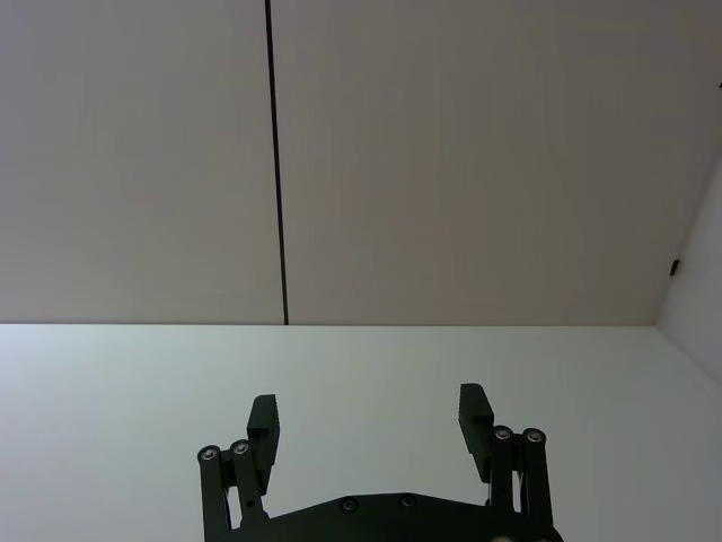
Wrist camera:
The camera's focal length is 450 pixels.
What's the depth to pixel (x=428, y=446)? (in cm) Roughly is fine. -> About 34cm.
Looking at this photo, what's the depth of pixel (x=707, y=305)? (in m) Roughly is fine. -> About 0.41m.
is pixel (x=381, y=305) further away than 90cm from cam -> No.
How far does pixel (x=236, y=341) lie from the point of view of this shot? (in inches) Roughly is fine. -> About 17in.
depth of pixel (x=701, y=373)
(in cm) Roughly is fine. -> About 42cm.
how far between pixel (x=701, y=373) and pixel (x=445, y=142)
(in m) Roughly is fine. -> About 0.33m.
